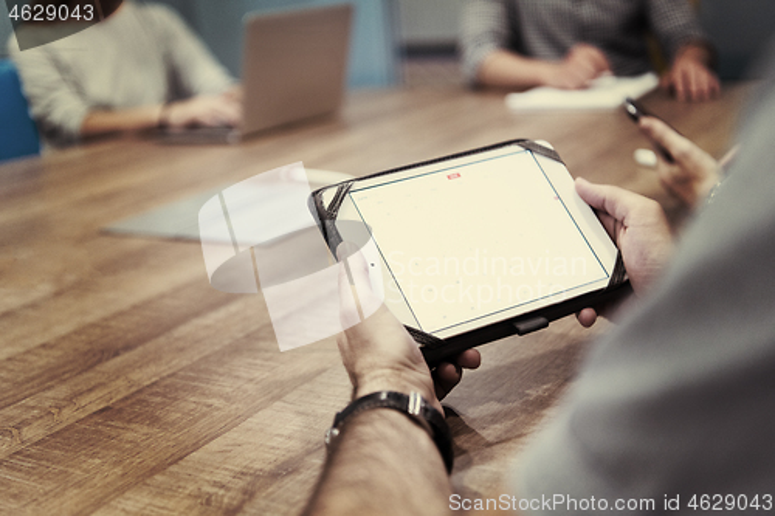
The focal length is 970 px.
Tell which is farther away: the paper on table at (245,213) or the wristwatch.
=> The paper on table.
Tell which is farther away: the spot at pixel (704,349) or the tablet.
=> The tablet.
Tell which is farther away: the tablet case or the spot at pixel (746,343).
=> The tablet case.
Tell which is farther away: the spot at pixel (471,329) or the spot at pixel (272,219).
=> The spot at pixel (272,219).
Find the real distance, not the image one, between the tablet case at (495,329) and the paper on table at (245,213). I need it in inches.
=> 16.4 in.
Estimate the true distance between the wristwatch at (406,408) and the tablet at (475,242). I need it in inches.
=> 5.8 in.
